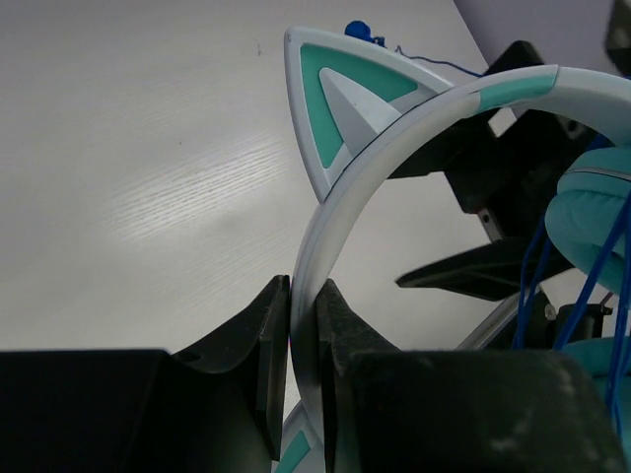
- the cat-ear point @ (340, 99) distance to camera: 11.9 cm
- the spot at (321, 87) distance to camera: 12.0 cm
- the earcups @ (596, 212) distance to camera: 13.0 cm
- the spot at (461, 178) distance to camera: 28.2 cm
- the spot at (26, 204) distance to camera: 37.4 cm
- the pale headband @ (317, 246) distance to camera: 12.2 cm
